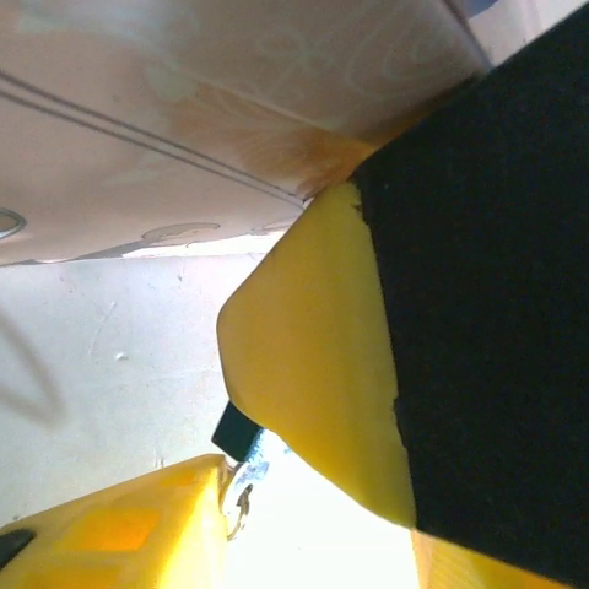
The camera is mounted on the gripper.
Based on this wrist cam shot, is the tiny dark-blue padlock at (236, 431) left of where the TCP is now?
yes

